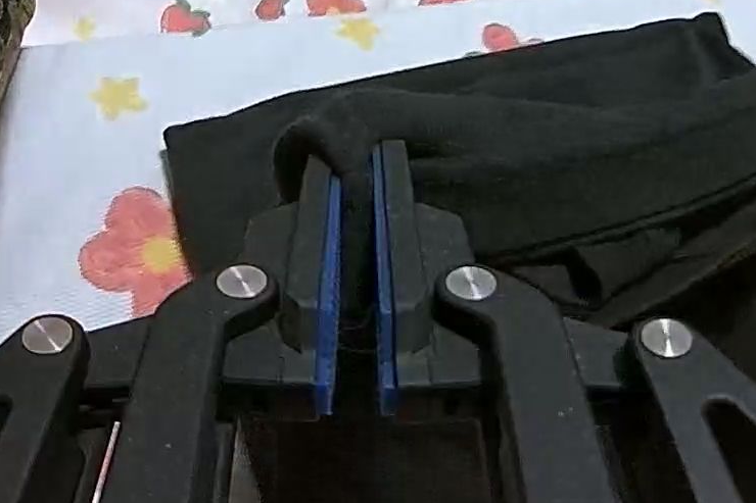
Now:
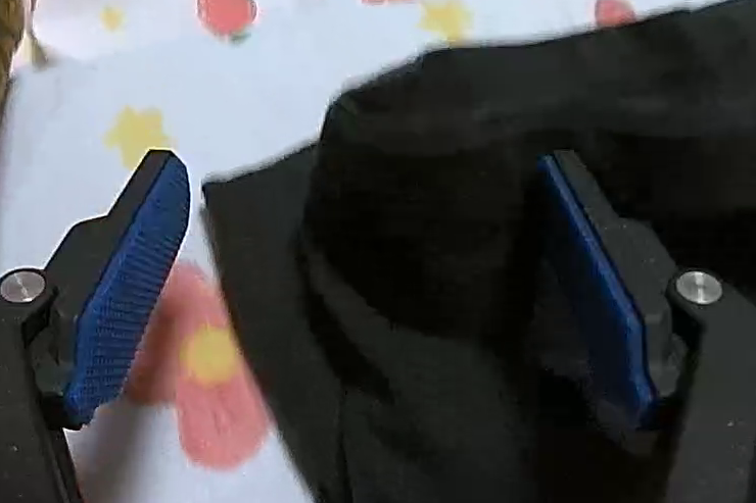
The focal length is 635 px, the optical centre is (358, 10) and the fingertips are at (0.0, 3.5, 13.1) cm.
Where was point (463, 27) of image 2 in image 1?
[373, 37]
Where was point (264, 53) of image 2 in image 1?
[221, 50]
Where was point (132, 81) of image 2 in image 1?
[116, 57]
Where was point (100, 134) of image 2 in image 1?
[89, 96]
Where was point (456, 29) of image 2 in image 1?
[367, 39]
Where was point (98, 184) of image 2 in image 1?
[87, 130]
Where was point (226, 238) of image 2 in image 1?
[178, 169]
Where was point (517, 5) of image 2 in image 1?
[417, 24]
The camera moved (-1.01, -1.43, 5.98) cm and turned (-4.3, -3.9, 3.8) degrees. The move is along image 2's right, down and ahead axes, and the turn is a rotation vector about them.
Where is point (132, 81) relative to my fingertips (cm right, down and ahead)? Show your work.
Match in image 1: (116, 57)
Lens distortion: small
With the camera's turn undone = (116, 57) rotated by (4.3, 3.9, -3.8) degrees = (167, 23)
Parallax in y = 23 - 81 = -58 px
Pixels from centre = 23 - 10 = 13 px
Depth = (focal length * move down - pixels from centre * move ahead) / parallax = (635 * (-1.43) - 13 * 5.98) / (-58) = (-908.05 - 77.74) / (-58) = -985.79 / (-58) = 17.0 cm
Right of the camera ~ -6.4 cm
Down from the camera ~ 2.0 cm
From the fingertips = (right, down, depth) - fingertips = (-6.4, 2.0, 17.0) - (0.0, 3.5, 13.1) = (-6.4, -1.5, 3.9) cm
Between the fingers? no
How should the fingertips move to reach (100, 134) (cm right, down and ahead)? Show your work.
Match in image 1: (89, 96)
Lens distortion: significant, but it mostly cancels in the depth
With the camera's turn undone = (89, 96) rotated by (4.3, 3.9, -3.8) degrees = (145, 62)
Parallax in y = 62 - 134 = -72 px
Pixels from centre = 62 - 10 = 52 px
Depth = (focal length * move down - pixels from centre * move ahead) / parallax = (635 * (-1.43) - 52 * 5.98) / (-72) = (-908.05 - 310.96) / (-72) = -1219.01 / (-72) = 16.9 cm
Right of the camera ~ -7.4 cm
Down from the camera ~ 3.6 cm
From the fingertips = (right, down, depth) - fingertips = (-7.4, 3.6, 16.9) - (0.0, 3.5, 13.1) = (-7.4, 0.1, 3.8) cm
Between the fingers? no
